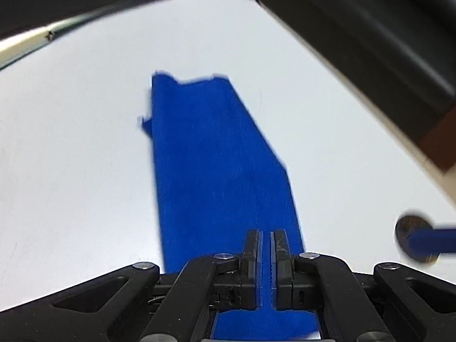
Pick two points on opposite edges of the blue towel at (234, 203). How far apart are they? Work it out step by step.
True size ≈ 11.0 cm
Endpoints: (159, 217), (291, 194)
Size in pixels = √((291 − 159)² + (217 − 194)²) = 134 px
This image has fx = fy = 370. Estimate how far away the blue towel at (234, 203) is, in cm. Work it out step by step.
Distance = focal length × true size / size in pixels = 370 × 11.0 / 134 = 30.4 cm
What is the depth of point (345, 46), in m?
1.55
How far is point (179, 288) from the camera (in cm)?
8.5
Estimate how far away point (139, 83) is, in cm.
34.2
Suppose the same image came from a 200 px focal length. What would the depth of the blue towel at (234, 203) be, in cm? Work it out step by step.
Distance = focal length × true size / size in pixels = 200 × 11.0 / 134 = 16.4 cm
